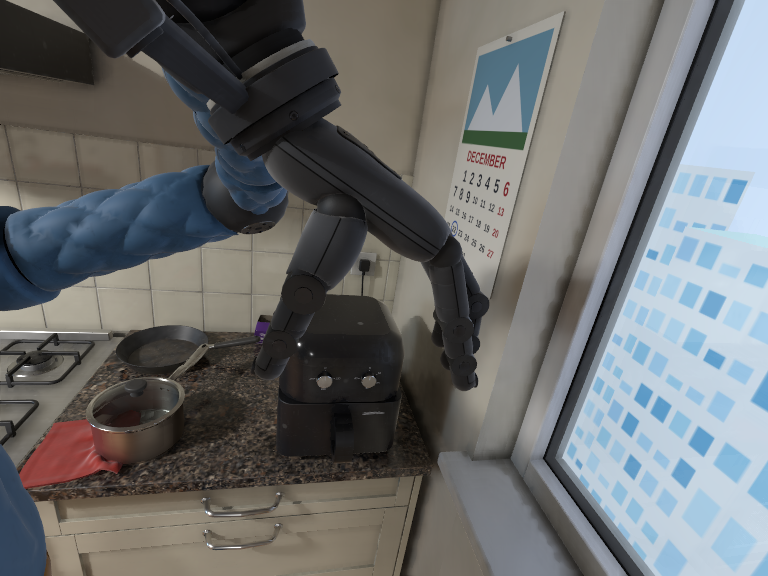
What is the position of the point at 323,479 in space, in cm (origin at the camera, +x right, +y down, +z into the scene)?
(-13.4, 42.3, 84.8)

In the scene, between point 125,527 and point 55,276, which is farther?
point 125,527

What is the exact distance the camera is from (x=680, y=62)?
1.602 ft

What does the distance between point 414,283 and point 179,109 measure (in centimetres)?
82.4

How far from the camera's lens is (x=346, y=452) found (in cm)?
76.8

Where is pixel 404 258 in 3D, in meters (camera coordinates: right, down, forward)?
(0.070, -0.100, 1.308)

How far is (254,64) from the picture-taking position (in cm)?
15.8

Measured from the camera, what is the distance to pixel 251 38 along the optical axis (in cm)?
16.2

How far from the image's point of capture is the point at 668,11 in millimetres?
495

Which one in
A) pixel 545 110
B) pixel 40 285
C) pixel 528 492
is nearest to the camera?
pixel 40 285

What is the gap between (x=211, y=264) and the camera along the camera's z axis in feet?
4.05

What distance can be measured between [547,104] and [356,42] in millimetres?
718

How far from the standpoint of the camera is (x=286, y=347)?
209 millimetres

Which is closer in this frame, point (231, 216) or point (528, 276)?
point (231, 216)

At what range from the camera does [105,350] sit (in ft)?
3.85

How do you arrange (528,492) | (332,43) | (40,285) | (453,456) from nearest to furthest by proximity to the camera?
(40,285), (528,492), (453,456), (332,43)

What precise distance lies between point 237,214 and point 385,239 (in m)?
0.28

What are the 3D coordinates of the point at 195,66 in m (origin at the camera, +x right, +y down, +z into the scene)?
(-0.063, -0.073, 0.127)

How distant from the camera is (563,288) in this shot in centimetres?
65.1

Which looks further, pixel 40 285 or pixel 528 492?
pixel 528 492

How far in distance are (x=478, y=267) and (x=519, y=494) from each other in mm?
433

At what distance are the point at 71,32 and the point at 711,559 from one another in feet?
66.78

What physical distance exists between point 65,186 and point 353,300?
0.88 meters
